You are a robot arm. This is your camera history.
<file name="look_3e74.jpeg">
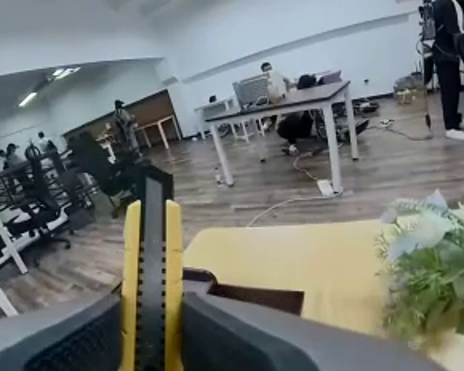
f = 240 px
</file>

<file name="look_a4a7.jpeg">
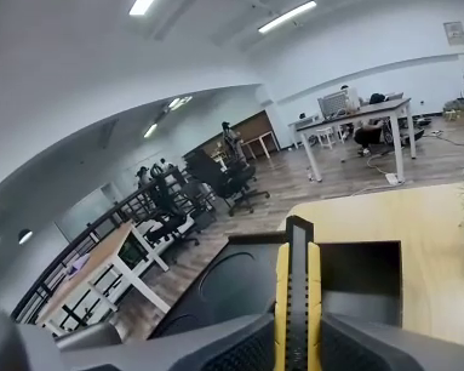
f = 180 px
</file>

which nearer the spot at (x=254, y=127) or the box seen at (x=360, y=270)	The box seen at (x=360, y=270)
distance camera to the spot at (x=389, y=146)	2.18 meters
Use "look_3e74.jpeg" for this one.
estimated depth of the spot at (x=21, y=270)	1.67 meters
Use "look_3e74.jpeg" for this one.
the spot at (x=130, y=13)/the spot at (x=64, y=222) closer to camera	The spot at (x=64, y=222)
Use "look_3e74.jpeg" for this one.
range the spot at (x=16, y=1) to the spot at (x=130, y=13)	2.53 meters
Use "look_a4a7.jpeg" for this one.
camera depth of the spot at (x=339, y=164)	2.46 meters
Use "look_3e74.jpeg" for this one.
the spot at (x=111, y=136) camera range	4.91 meters
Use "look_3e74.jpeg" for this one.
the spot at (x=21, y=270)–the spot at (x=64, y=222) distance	0.90 meters
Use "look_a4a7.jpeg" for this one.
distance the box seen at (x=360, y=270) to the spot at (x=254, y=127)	6.01 meters
